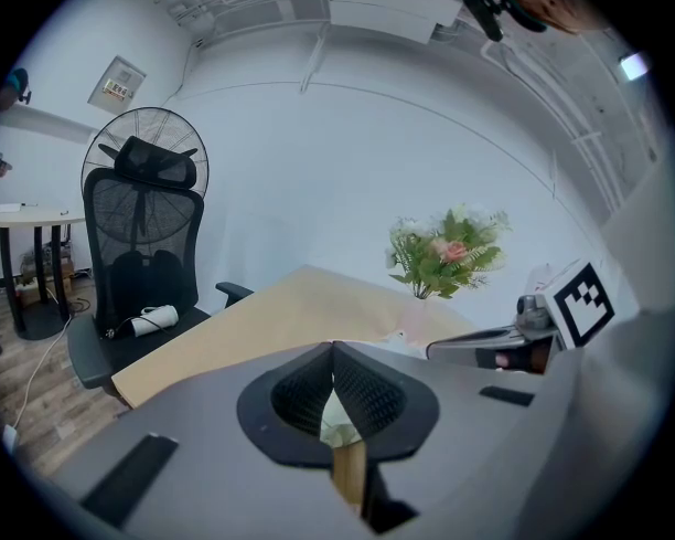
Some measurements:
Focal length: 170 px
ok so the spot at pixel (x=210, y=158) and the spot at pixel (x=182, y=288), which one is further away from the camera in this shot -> The spot at pixel (x=210, y=158), it's more distant.
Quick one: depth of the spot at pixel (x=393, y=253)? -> Roughly 0.416 meters.
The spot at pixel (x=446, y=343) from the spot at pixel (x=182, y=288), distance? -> About 0.906 meters.
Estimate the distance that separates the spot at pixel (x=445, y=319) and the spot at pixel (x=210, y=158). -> Close to 1.915 meters.
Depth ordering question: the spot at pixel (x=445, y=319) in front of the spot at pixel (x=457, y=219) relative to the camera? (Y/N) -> N
